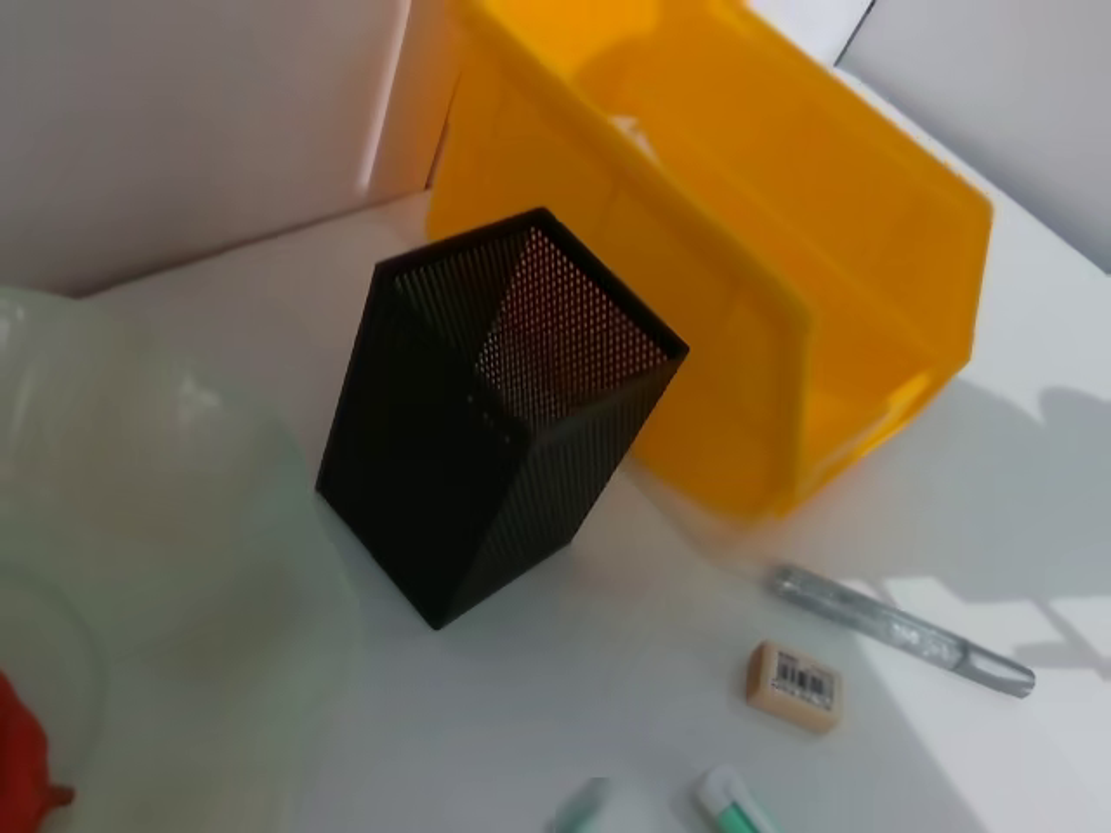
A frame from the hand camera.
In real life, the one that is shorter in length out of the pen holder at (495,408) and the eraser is the eraser.
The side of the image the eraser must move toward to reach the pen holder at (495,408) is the left.
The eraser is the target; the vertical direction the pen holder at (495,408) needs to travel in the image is down.
